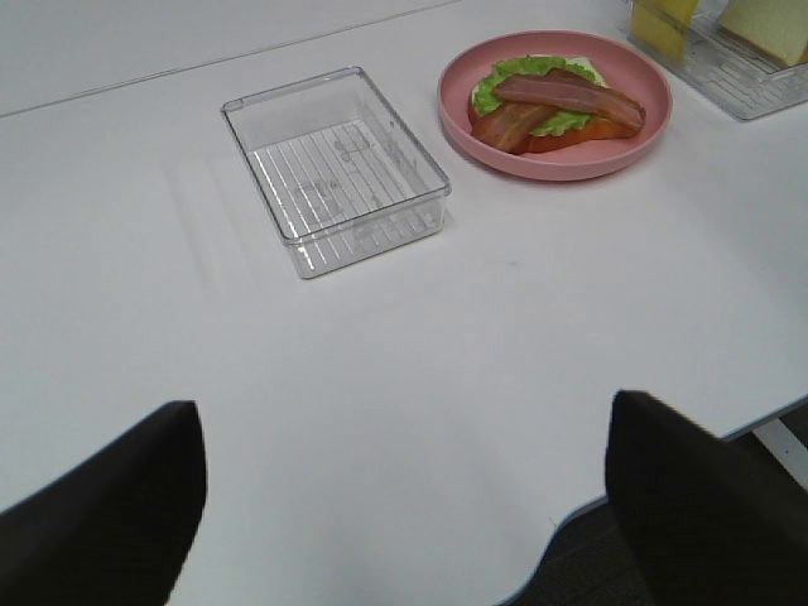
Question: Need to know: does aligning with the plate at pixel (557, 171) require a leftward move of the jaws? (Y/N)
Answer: N

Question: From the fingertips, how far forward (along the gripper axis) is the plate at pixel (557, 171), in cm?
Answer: Looks like 40.4 cm.

